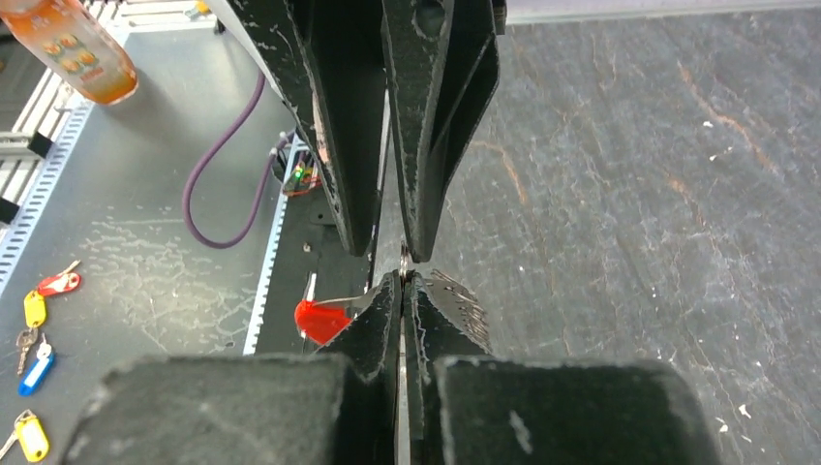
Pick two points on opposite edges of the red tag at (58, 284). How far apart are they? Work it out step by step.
Actual span ~ 5.2 cm
Edge pixels: (37, 290), (81, 279)
Apparent span = sqrt((81 - 37)**2 + (290 - 279)**2) = 45 px
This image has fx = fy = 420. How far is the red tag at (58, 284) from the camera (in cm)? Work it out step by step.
Distance from the camera = focal length * actual span / apparent span = 420 * 5.2 / 45 = 48.5 cm
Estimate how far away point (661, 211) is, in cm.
45.1
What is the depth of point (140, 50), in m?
0.672
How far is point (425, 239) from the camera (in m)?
0.141
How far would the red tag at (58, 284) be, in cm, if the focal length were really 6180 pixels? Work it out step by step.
Distance from the camera = focal length * actual span / apparent span = 6180 * 5.2 / 45 = 714.1 cm
